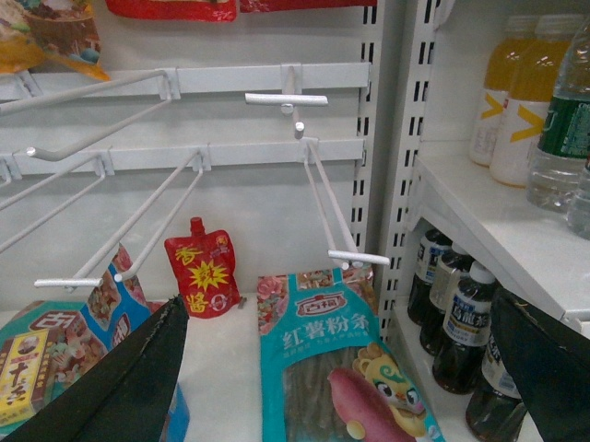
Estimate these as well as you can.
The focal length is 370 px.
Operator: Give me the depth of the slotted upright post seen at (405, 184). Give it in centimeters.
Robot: Maybe 58.2 cm.
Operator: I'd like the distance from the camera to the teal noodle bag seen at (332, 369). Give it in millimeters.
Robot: The camera is 452 mm from the teal noodle bag seen at (332, 369).
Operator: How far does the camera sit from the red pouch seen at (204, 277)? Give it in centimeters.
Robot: I'd say 56.6 cm.
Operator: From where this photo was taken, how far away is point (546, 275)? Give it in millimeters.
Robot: I'd say 294 mm.
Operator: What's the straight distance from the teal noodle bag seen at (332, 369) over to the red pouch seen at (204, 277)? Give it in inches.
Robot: roughly 9.5 in
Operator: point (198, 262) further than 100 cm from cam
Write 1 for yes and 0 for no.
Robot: 0
